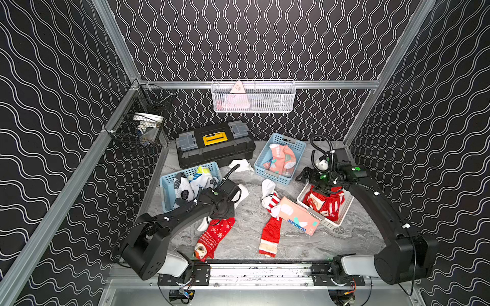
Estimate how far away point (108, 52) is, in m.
0.762
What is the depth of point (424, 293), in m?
0.704
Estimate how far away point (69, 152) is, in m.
0.581
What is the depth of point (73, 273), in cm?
60.1
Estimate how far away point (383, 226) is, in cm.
46.0
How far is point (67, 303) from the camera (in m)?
0.577
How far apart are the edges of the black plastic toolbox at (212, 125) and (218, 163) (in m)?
0.211
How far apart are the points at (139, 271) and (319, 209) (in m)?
0.726
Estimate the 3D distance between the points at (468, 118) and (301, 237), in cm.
68.6
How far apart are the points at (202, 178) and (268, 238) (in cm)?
42.6
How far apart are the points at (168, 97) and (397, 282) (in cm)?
107.1
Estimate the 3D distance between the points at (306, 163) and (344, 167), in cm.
54.2
